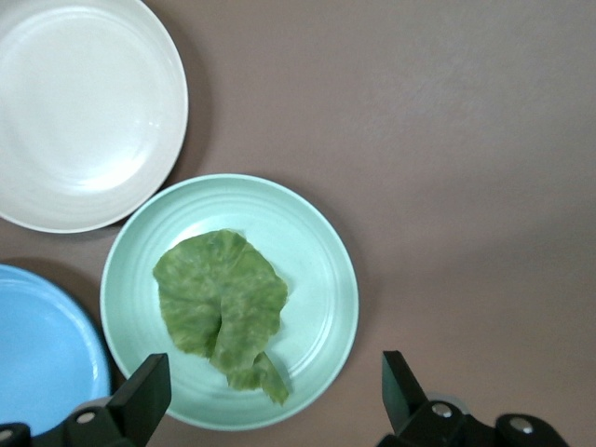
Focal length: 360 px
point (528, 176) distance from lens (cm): 29
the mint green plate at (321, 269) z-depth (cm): 29
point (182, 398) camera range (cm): 29
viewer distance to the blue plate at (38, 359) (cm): 30
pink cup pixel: Pink cup not found
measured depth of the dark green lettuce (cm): 28
